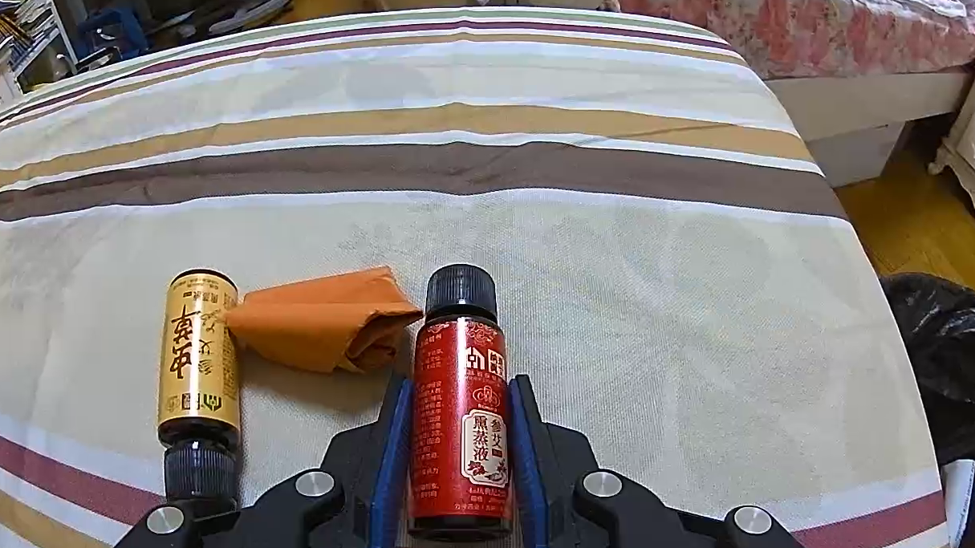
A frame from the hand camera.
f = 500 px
Question: For this image, determine the depth of the yellow bottle at [201, 360]. (Unit: mm) Answer in JSON.
Answer: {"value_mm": 117}

Question: For this image, determine the depth of the crumpled orange paper at [331, 332]. (Unit: mm) Answer in JSON.
Answer: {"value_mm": 121}

Question: For this image, determine the depth of the red bottle at [460, 417]. (Unit: mm) Answer in JSON.
Answer: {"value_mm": 105}

Question: Can I get the width of the red bottle at [460, 417] in mm? Answer in JSON.
Answer: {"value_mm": 22}

